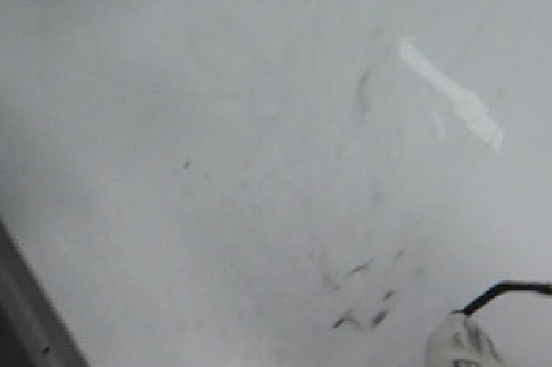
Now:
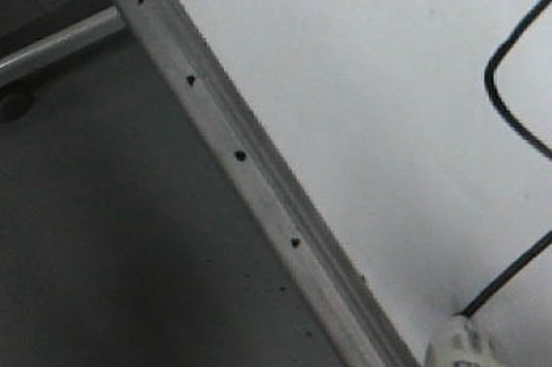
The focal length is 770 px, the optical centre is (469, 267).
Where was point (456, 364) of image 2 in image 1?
moved
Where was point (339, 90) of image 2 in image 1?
out of view
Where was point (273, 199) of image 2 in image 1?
out of view
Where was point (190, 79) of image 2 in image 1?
out of view
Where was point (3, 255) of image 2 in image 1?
out of view
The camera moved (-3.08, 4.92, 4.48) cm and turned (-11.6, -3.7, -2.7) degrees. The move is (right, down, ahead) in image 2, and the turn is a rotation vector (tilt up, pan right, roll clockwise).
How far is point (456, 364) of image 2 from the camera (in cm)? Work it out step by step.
Same point in image 1: it moved, so can't triangulate
Depth ≈ 13.6 cm
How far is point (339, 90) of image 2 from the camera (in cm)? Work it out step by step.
Same point in image 1: out of view, so can't triangulate
Depth ≈ 21.1 cm
